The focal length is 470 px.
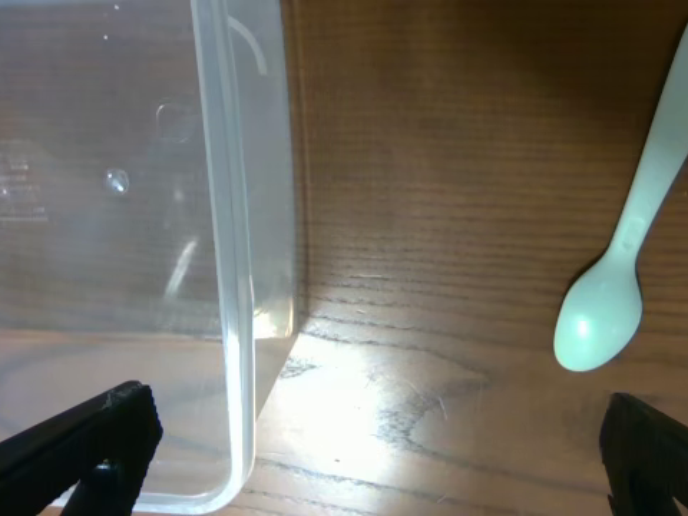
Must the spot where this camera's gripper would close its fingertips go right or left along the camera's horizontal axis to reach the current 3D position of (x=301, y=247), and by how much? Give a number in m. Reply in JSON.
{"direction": "left", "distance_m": 0.025}

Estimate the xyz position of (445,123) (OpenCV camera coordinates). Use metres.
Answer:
(0.044, -0.057, 0.197)

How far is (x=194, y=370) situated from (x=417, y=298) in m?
0.121

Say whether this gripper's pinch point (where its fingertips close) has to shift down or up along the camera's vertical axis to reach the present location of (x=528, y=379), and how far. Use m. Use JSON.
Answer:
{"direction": "down", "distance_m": 0.023}

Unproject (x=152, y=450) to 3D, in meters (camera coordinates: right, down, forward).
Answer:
(-0.041, 0.041, 0.102)

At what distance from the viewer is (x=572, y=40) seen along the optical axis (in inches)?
7.11

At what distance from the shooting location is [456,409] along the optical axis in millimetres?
226

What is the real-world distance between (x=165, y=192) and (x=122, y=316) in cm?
7.0

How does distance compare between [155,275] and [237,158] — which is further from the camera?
[155,275]

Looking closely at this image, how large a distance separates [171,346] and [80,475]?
17.1 cm

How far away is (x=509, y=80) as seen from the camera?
0.618 ft

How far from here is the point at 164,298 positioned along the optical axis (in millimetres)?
237

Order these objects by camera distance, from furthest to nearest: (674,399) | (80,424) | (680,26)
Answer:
(674,399) > (680,26) > (80,424)

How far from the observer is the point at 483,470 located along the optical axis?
23.1 centimetres

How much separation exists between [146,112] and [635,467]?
0.223 meters

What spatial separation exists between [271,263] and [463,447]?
0.133 metres

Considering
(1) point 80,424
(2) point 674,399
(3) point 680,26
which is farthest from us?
(2) point 674,399

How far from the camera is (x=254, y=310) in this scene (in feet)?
0.761

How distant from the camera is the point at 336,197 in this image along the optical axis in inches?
8.37

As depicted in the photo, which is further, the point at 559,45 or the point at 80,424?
the point at 559,45

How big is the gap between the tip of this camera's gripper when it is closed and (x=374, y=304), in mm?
127

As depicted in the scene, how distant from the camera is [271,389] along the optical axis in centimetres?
24.1

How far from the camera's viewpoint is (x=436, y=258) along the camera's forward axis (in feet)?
0.691

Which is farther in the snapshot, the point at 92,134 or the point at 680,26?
the point at 92,134

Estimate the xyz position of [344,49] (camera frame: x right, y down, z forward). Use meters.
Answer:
(0.001, -0.089, 0.197)

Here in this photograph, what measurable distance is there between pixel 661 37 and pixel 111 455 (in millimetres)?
226

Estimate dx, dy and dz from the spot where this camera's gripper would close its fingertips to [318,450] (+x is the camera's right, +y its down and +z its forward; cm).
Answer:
(-1.9, 6.7, 15.0)
